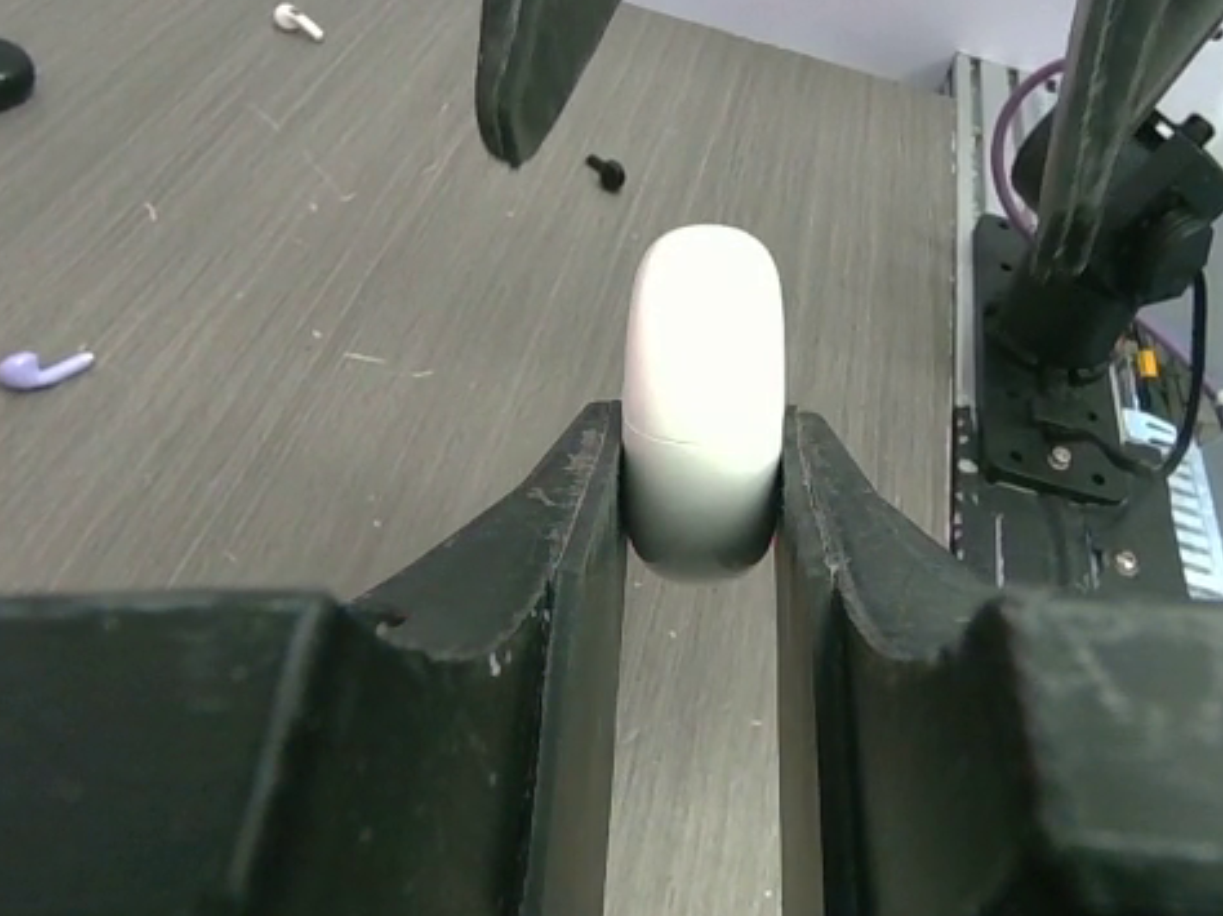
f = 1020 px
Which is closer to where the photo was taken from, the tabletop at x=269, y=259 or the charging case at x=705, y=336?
The charging case.
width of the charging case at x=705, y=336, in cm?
2.0 centimeters.
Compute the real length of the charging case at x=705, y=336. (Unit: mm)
45 millimeters.
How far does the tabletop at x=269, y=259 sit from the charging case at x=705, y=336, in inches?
15.8 inches.
